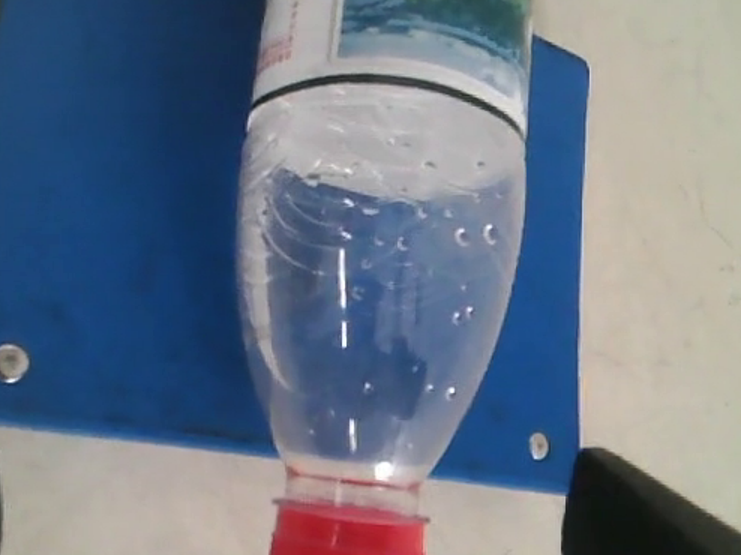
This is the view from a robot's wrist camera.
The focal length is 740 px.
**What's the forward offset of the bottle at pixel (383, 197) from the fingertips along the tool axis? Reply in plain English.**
Depth-wise, along the approach, the bottle at pixel (383, 197) lies in front of the fingers by 43 mm.

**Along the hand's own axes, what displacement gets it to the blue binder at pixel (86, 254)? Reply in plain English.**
To bring the fingertips to the blue binder at pixel (86, 254), the gripper must move 48 mm left, 22 mm up and 62 mm forward.

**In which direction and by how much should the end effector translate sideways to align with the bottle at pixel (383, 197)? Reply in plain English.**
Relative to the jaws, the side-to-side position of the bottle at pixel (383, 197) is 18 mm right.

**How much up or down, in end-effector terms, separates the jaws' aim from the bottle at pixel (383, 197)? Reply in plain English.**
In the wrist view, the vertical jog that puts the tool tip in line with the bottle at pixel (383, 197) is 40 mm up.

